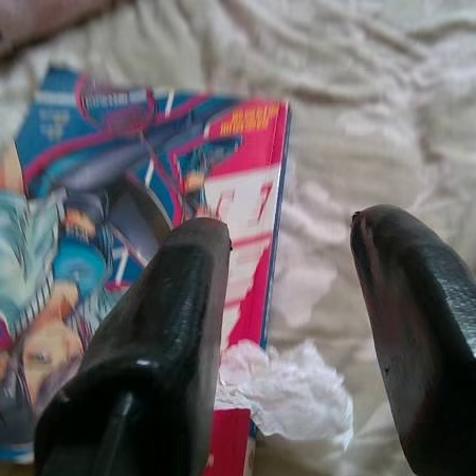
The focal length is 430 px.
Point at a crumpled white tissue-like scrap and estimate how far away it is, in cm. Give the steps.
Location: (287, 392)
Opposite edges: (281, 437), (295, 347)
Size in the image = √((295 - 281)² + (437 - 347)²) = 91 px
Physical size ≈ 3.7 cm
Distance from the camera = focal length × physical size / size in the image = 430 × 3.7 / 91 = 17.5 cm
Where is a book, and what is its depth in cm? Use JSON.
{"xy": [103, 243], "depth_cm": 20.9}
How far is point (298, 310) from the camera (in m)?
0.203
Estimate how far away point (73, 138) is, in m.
0.239
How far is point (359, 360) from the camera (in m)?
0.192
